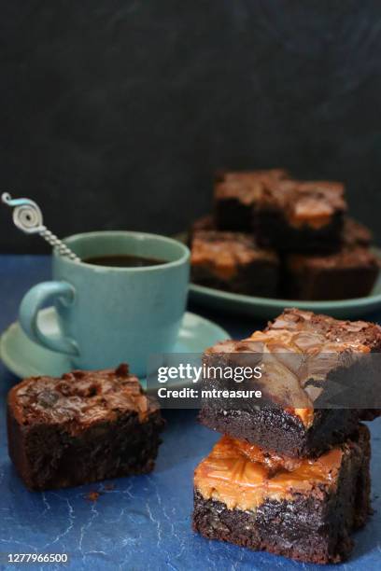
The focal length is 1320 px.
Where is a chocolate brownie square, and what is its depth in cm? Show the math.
Location: (284, 498)
Edge pixels: (194, 498), (368, 500)
Span in the image = sqrt((368 - 194)^2 + (500 - 498)^2) = 174 px
Real span: about 8.1 cm
Depth = focal length * real span / span in the image = 1320 * 8.1 / 174 = 61.4 cm
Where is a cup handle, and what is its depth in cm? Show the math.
Location: (33, 315)
Edge pixels: (41, 283), (53, 350)
Span in the image = sqrt((53 - 41)^2 + (350 - 283)^2) = 68 px
Real span: about 3.8 cm
Depth = focal length * real span / span in the image = 1320 * 3.8 / 68 = 73.8 cm
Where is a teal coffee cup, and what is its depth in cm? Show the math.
Location: (113, 300)
Edge pixels: (25, 332), (188, 272)
Span in the image = sqrt((188 - 25)^2 + (332 - 272)^2) = 174 px
Real span: about 9.8 cm
Depth = focal length * real span / span in the image = 1320 * 9.8 / 174 = 74.3 cm
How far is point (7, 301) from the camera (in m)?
0.898
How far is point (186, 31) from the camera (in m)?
1.002
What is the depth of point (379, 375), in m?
0.634
